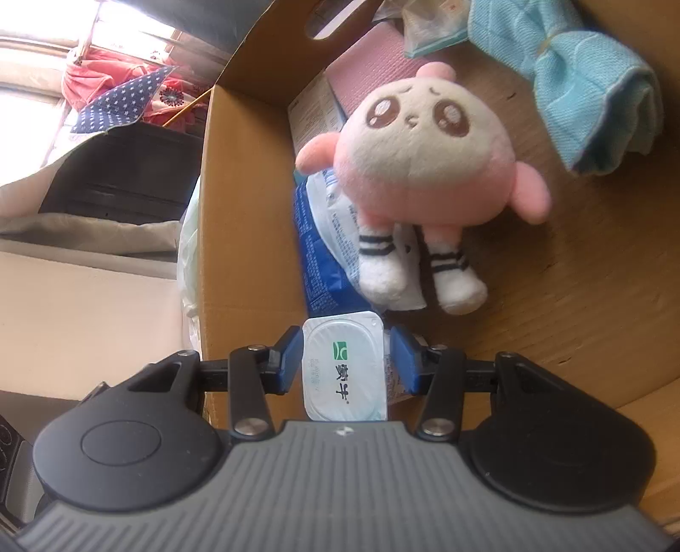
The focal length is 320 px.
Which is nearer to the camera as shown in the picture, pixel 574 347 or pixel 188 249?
pixel 574 347

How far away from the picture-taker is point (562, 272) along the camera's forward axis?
0.445ft

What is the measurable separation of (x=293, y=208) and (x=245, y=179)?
49 mm

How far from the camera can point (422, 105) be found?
0.127 m

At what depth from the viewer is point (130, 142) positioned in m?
0.743

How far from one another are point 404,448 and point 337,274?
14.8 cm

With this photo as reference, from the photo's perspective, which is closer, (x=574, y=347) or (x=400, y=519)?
(x=400, y=519)

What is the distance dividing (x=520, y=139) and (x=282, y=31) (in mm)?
240

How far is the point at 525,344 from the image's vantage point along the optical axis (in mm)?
148

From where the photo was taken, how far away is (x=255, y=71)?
27.9cm

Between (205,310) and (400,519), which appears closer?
(400,519)

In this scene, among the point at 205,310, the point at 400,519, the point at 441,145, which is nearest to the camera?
the point at 400,519

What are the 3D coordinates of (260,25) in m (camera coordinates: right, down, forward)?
(-0.083, -0.225, 0.233)

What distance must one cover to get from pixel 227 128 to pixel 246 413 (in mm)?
269

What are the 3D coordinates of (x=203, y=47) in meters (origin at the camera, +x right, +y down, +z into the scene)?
(-0.683, -1.021, 1.142)

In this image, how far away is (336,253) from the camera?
0.651 ft

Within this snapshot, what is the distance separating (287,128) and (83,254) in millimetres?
586

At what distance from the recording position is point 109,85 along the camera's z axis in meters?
1.012

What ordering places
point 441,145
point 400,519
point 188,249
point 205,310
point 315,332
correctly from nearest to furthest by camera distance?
point 400,519
point 441,145
point 315,332
point 205,310
point 188,249

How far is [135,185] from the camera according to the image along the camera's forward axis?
0.732 meters

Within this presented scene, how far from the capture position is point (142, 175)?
757 millimetres

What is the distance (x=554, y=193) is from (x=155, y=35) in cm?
163.4

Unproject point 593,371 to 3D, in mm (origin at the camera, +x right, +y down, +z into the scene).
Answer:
(124, 56, 117)
